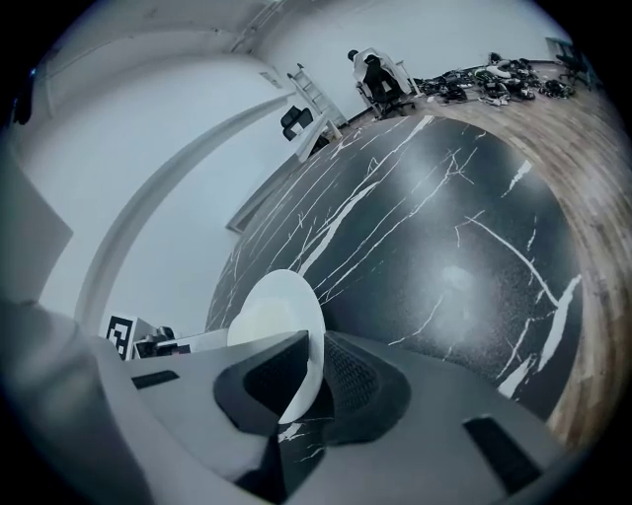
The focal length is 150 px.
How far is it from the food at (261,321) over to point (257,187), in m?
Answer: 0.882 m
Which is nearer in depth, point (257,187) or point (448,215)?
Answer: Point (448,215)
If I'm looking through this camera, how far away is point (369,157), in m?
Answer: 0.215 m
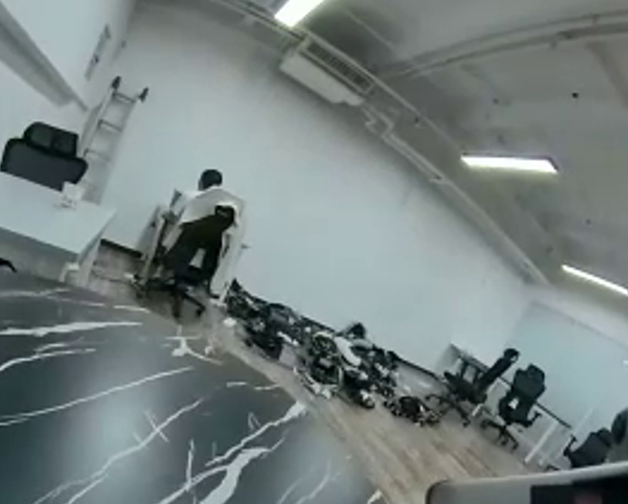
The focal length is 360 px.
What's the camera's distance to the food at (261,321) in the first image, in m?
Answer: 0.152 m
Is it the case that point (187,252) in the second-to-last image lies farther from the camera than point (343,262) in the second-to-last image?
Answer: Yes
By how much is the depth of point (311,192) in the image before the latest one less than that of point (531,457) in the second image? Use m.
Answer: 3.948 m
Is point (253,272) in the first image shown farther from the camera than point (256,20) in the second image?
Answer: No
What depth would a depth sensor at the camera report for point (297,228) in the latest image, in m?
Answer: 4.756 m
